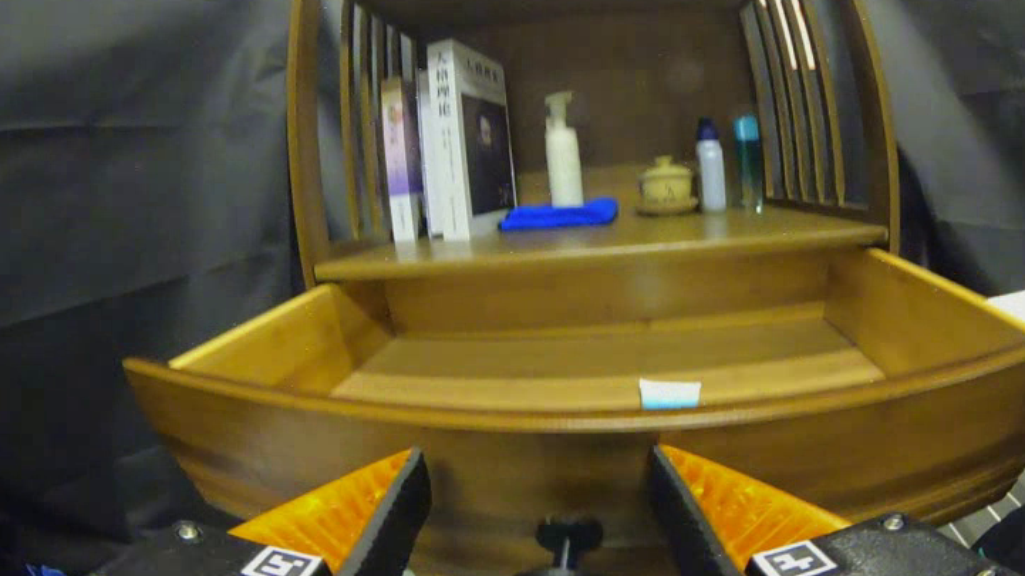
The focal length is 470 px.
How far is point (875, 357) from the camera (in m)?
0.301
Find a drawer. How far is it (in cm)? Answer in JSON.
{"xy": [607, 433], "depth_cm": 14.0}
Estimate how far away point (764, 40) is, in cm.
52.3
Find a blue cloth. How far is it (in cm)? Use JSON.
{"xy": [557, 215], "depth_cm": 56.8}
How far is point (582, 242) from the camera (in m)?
0.426
